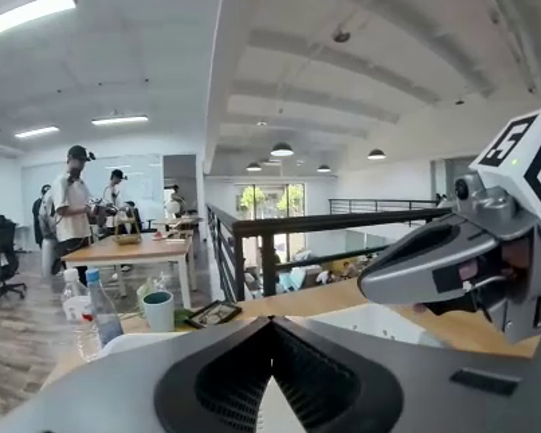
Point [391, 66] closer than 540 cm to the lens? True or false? true
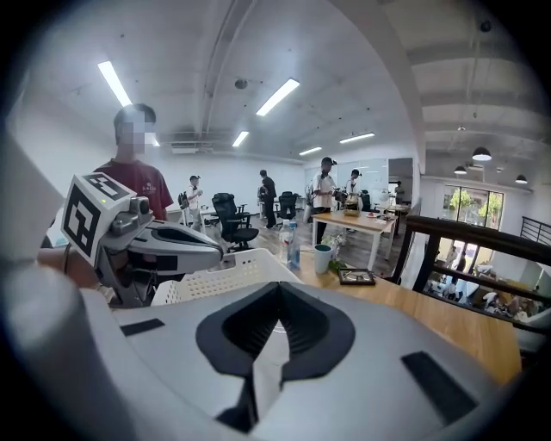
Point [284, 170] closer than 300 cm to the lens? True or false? false
